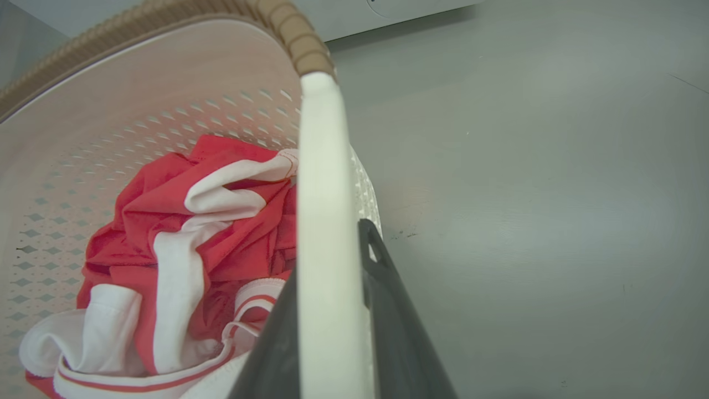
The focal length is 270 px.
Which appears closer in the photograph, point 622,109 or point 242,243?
point 242,243

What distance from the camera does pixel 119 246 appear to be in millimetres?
181

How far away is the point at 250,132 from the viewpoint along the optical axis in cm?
18.8

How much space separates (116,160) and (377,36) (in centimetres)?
34.8

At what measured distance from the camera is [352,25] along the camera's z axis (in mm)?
337

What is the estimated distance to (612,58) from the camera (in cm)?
28.8

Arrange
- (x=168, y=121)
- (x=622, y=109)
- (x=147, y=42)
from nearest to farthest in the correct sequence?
(x=147, y=42) < (x=168, y=121) < (x=622, y=109)

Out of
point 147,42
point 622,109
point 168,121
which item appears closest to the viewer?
point 147,42

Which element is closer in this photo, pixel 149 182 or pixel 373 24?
pixel 149 182

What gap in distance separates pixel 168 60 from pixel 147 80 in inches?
0.94

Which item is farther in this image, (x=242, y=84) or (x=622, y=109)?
(x=622, y=109)

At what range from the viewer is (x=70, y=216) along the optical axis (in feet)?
0.68

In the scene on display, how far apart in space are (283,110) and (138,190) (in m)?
0.12

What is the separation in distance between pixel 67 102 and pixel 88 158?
5.4 centimetres

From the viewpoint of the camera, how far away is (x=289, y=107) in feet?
0.54

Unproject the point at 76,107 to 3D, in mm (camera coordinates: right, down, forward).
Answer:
(-174, -70, 161)

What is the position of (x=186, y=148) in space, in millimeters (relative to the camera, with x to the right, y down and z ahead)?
(-126, -54, 202)

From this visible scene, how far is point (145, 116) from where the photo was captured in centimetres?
17.9

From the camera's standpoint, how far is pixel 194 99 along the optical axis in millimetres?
169

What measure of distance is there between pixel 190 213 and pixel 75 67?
9.8 centimetres

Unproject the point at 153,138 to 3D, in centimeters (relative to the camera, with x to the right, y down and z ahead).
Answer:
(-14.9, -6.0, 19.6)

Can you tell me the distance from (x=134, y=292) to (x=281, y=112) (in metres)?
0.14

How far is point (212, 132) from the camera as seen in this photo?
0.624 feet
